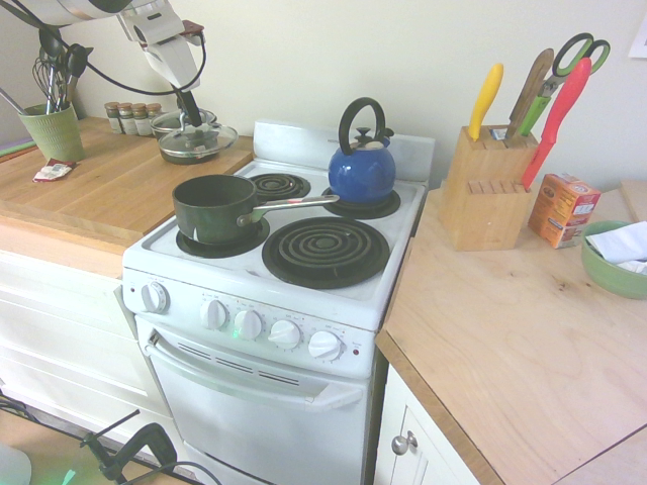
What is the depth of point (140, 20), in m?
0.594
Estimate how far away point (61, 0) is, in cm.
51.9
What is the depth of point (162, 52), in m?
0.601
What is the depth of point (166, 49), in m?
0.602
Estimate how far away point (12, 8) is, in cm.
54.0
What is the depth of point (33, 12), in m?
0.545
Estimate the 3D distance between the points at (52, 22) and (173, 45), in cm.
16.7
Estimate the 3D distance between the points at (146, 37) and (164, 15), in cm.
4.7
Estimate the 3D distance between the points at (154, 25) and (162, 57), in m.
0.043
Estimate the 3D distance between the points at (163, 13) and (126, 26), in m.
0.068
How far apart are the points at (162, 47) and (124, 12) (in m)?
0.081
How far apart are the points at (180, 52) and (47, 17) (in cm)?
17.8
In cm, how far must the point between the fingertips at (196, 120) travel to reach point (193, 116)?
1.7
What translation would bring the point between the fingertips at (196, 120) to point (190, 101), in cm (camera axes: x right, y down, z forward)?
0.1, -2.4, -3.9
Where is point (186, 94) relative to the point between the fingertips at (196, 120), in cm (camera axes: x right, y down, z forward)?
-0.2, -3.2, -5.2
